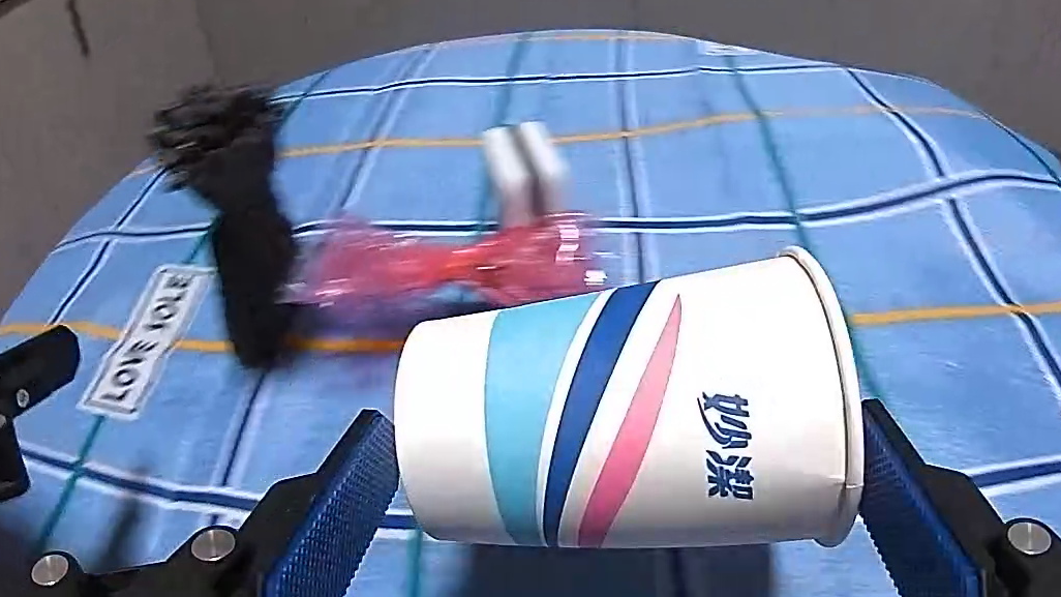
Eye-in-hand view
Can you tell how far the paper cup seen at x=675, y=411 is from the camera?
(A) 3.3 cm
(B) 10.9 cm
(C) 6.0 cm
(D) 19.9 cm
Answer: B
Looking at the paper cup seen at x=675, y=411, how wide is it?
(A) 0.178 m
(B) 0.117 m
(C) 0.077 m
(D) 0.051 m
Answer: D
